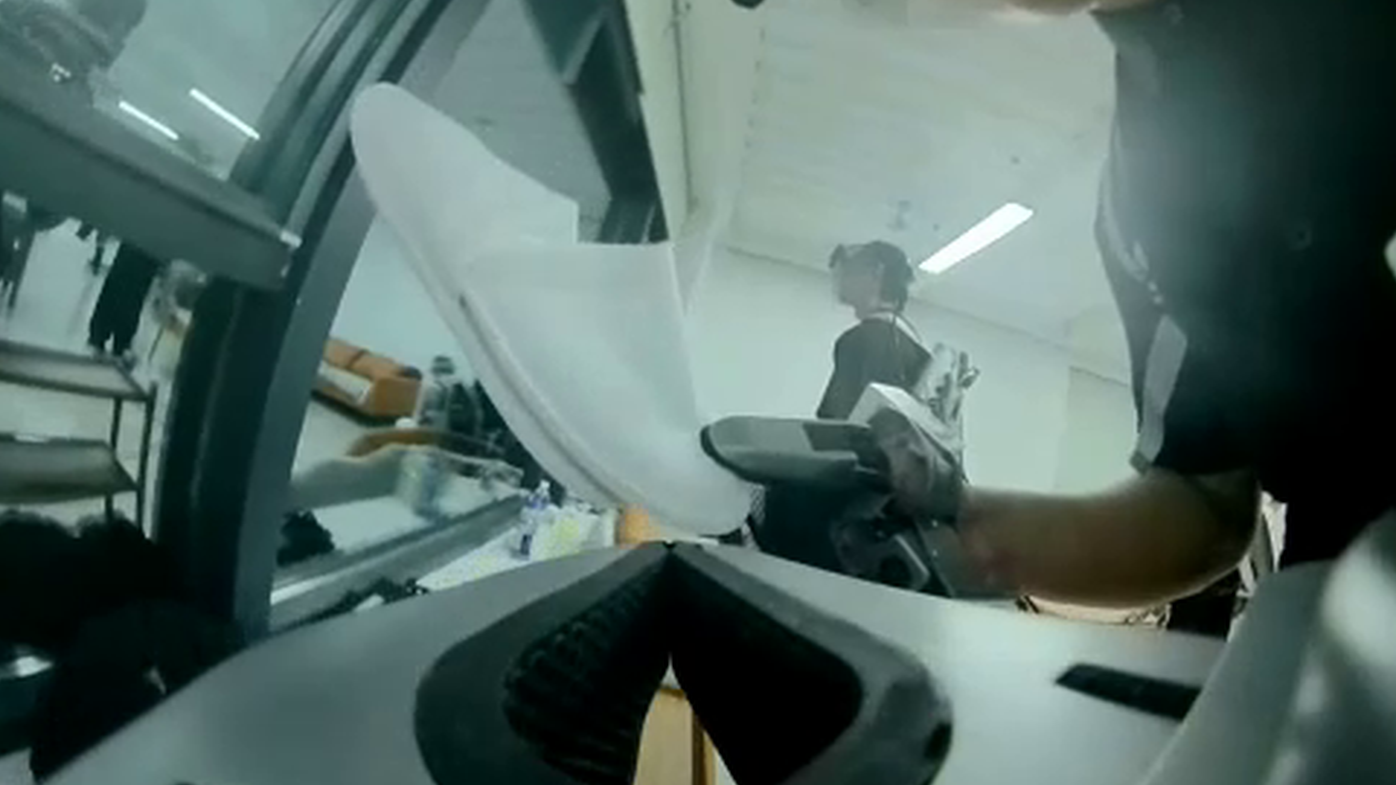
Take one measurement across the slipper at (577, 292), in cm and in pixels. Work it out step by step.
Real span ≈ 10.1 cm
Edges: (468, 359), (657, 244)
Span in pixels = sqrt((657 - 468)^2 + (359 - 244)^2) = 221 px
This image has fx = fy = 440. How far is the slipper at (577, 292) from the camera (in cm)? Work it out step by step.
Depth = focal length * real span / span in pixels = 440 * 10.1 / 221 = 20.1 cm
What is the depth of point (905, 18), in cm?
154.3
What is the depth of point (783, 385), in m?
3.807
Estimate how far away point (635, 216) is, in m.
2.298
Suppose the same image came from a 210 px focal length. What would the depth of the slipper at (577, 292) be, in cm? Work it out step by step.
Depth = focal length * real span / span in pixels = 210 * 10.1 / 221 = 9.6 cm
